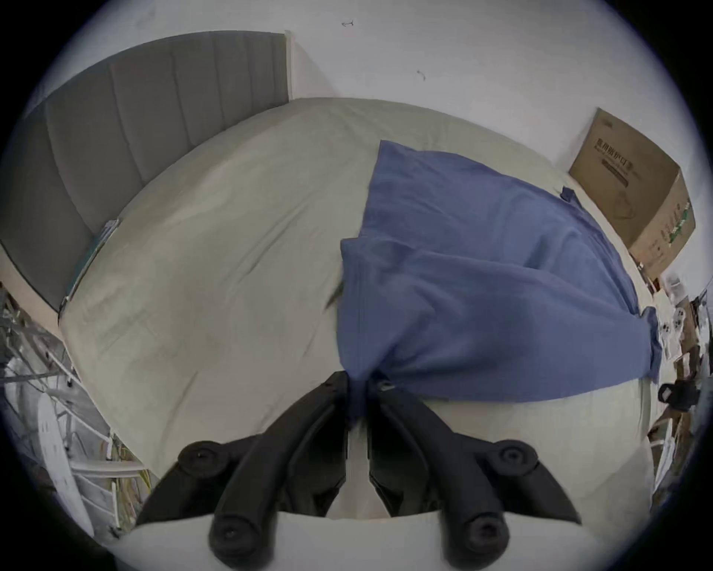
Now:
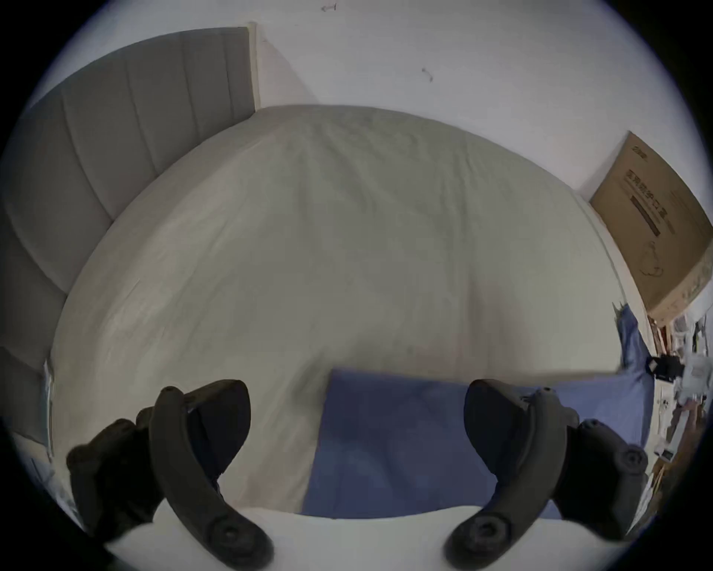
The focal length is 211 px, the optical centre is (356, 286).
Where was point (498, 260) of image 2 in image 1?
[456, 153]
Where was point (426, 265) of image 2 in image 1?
[414, 146]
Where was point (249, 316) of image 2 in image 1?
[332, 149]
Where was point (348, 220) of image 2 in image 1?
[373, 134]
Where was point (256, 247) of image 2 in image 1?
[329, 137]
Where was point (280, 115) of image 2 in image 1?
[312, 102]
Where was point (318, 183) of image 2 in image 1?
[355, 125]
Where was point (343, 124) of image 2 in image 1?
[361, 107]
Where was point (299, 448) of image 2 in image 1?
[361, 174]
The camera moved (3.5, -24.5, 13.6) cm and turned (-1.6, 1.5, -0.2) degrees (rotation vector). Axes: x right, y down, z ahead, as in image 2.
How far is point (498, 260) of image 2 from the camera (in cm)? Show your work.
Same point in image 1: (456, 153)
Lens distortion: too large to triangulate
Depth ≈ 19.7 cm
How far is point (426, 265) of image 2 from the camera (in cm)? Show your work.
Same point in image 1: (414, 146)
Lens distortion: too large to triangulate
Depth ≈ 18.3 cm
